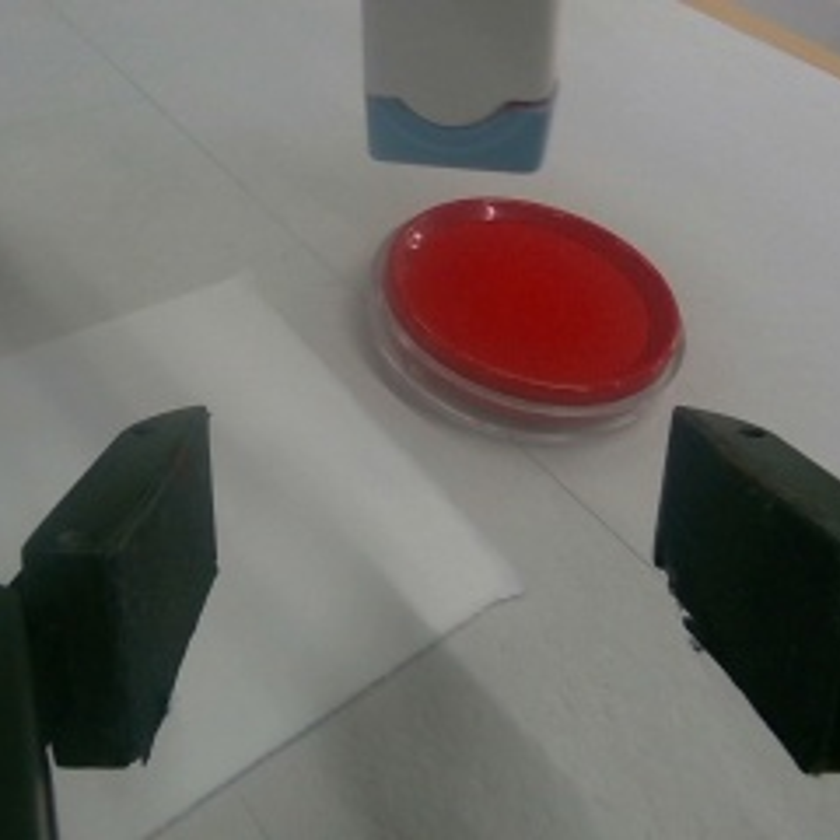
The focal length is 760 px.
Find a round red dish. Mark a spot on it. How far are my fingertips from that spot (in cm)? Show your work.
Where the fingertips would meet: at (430, 463), depth: about 11.2 cm
Round red dish: at (526, 306), depth: about 18.9 cm
Ahead = object depth - fingertip depth = 18.9 - 11.2 = 7.7 cm
Right of the fingertips: about 3.0 cm
Down from the fingertips: about -3.4 cm
Distance = sqrt(ahead^2 + right^2 + down^2) = sqrt(7.7^2 + 3.0^2 + (-3.4)^2) = 8.9 cm
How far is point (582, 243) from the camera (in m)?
0.209
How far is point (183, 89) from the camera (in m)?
0.262
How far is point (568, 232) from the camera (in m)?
0.210
